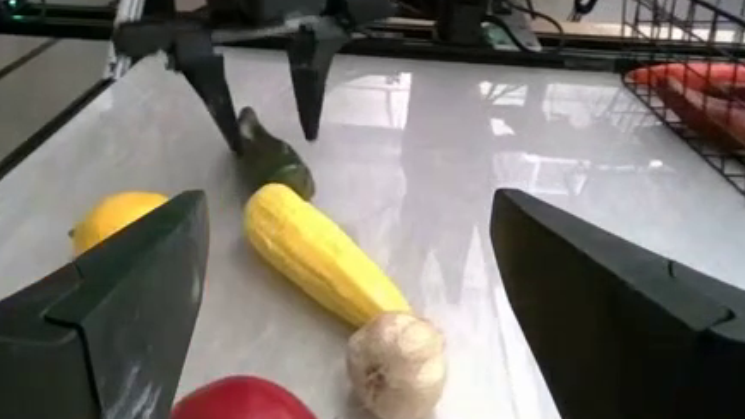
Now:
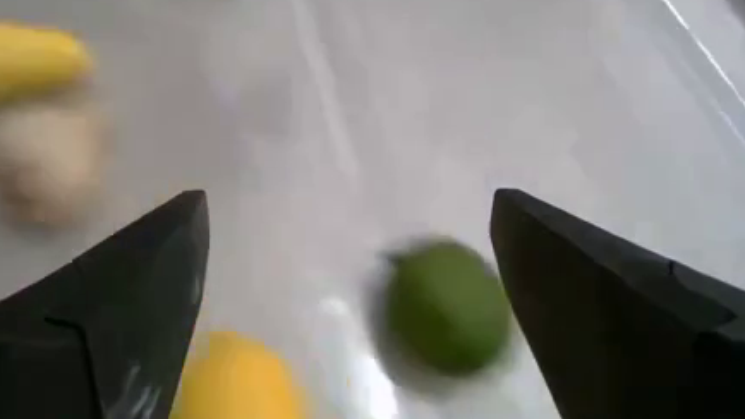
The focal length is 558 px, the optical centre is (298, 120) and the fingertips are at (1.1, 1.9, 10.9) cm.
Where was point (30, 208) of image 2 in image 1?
[386, 407]
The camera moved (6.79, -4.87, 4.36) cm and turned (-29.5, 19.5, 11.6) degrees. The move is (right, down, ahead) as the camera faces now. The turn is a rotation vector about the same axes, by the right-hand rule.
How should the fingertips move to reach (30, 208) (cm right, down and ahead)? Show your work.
Same point in image 1: (386, 407)
Lens distortion: small
With the camera's turn undone = (386, 407) rotated by (29.5, -19.5, -11.6) degrees = (214, 95)
Disparity in x = 214 - 30 = 184 px
Pixels from centre = 214 - 298 = -84 px
Depth = (focal length * move right - pixels from centre * move ahead) / disparity = (558 * 6.79 - (-84) * 4.36) / 184 = (3788.82 - (-366.24)) / 184 = 4155.06 / 184 = 22.6 cm
Right of the camera = (x - centre x) * depth / focal length = (30 - 298) * 22.6 / 558 = -10.9 cm
Down from the camera = (y - centre y) * depth / focal length = (208 - 120) * 22.6 / 558 = 3.6 cm
From the fingertips = (right, down, depth) - fingertips = (-10.9, 3.6, 22.6) - (1.1, 1.9, 10.9) = (-12.0, 1.7, 11.7) cm
Between the fingers? no
